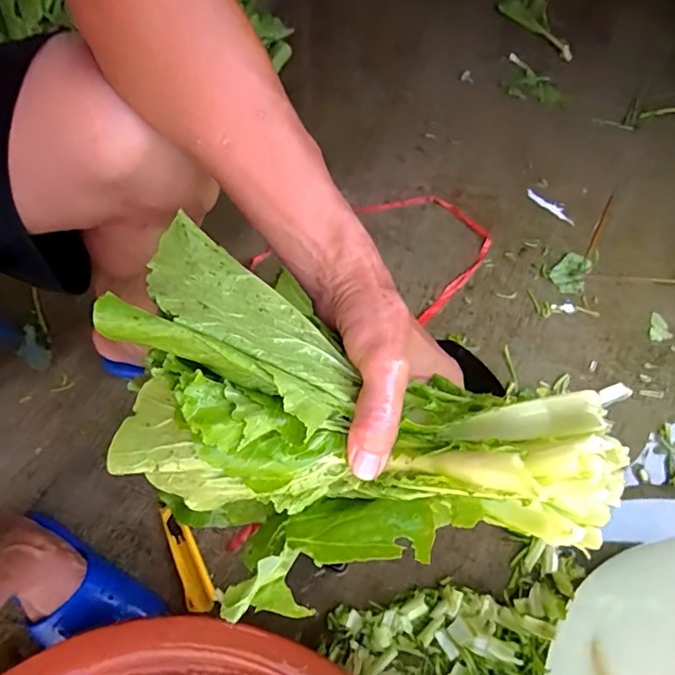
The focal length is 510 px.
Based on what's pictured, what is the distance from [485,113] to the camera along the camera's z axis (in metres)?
1.00

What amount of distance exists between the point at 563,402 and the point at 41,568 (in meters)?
0.56

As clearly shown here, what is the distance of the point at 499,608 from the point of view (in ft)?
2.06

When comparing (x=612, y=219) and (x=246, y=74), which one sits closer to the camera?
(x=246, y=74)

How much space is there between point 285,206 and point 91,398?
1.853 ft

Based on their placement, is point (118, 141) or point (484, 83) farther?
point (484, 83)

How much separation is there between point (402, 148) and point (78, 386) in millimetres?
707

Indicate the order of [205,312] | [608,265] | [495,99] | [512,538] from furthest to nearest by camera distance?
[495,99] → [608,265] → [512,538] → [205,312]

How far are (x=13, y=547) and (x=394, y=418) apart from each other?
0.47 m

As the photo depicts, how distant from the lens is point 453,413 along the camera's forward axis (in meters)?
0.29

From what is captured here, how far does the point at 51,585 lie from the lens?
1.831ft

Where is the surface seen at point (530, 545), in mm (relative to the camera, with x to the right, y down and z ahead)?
(254, 275, 678)

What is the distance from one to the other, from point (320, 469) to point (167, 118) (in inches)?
9.07

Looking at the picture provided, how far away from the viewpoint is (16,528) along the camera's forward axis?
567mm

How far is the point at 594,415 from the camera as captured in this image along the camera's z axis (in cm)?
25.3

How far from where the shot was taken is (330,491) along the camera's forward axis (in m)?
0.31

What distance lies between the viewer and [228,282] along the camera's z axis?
319mm

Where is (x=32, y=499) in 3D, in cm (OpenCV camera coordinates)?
(-40.9, 21.6, 68.8)

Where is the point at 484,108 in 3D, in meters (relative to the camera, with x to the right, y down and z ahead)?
(0.288, -0.448, 1.008)

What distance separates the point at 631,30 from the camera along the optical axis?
1.20m

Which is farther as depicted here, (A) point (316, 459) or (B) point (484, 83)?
(B) point (484, 83)

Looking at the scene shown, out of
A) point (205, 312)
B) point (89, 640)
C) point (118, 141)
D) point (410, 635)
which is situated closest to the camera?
point (205, 312)

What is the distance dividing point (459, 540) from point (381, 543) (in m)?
0.45
